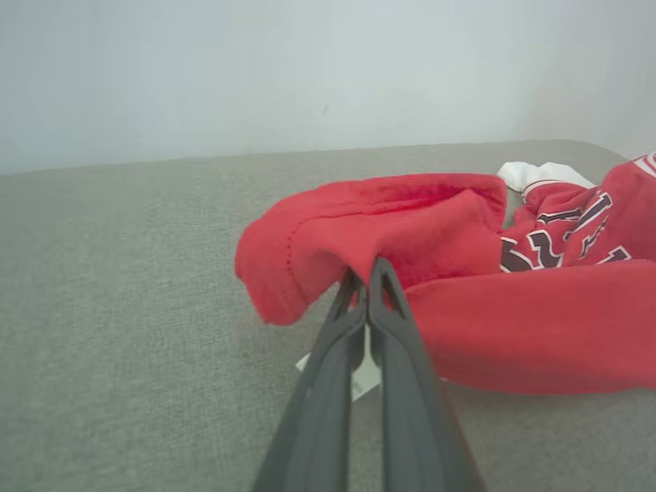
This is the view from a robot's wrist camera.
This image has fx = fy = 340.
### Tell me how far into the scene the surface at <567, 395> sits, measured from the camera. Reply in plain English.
Approximately 178 millimeters.

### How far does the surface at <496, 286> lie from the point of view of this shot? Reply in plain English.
Close to 146 millimeters.

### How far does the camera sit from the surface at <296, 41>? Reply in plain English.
I'd say 459 millimeters.

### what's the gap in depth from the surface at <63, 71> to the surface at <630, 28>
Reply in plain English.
I'd say 187 millimeters.

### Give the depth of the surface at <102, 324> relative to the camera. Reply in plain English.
Looks like 187 millimeters.

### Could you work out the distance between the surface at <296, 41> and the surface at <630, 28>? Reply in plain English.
~689 millimeters

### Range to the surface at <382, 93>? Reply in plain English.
536 millimeters, roughly.

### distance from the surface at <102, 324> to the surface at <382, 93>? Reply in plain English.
roughly 502 millimeters

